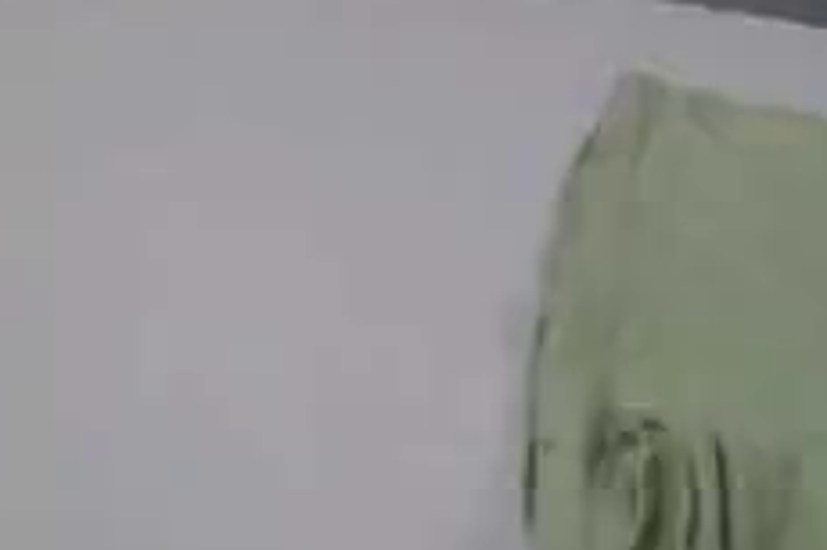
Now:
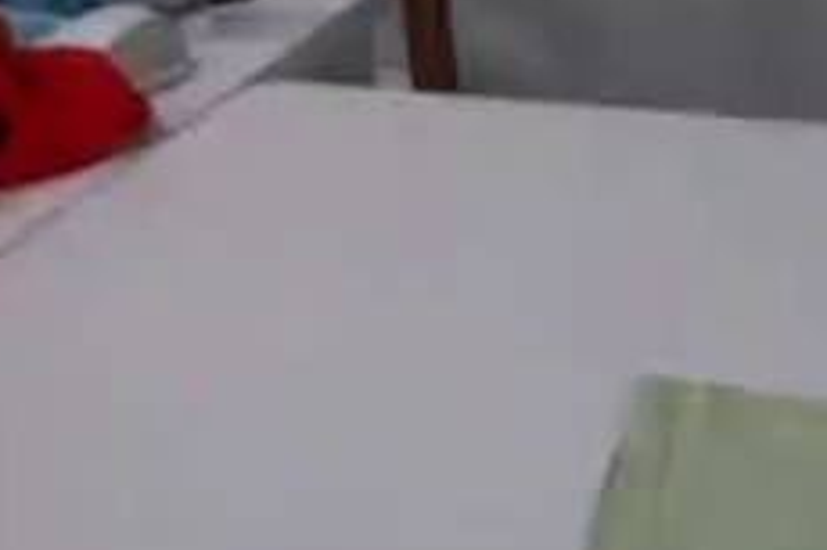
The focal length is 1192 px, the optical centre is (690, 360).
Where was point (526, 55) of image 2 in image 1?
out of view
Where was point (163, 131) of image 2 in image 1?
out of view
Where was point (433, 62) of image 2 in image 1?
out of view
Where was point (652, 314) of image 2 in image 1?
[440, 217]
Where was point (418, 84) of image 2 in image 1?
out of view
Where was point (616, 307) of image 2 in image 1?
[391, 204]
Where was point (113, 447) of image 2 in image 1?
out of view
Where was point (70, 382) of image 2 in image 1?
out of view
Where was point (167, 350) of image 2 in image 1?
out of view
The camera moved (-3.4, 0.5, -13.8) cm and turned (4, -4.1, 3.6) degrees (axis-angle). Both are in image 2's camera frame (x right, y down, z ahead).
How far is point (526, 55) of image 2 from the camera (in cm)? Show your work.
Match in image 1: out of view, so can't triangulate
Depth by eye ≈ 199.7 cm
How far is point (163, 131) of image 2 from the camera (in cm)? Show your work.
Match in image 1: out of view, so can't triangulate
Depth by eye ≈ 65.7 cm
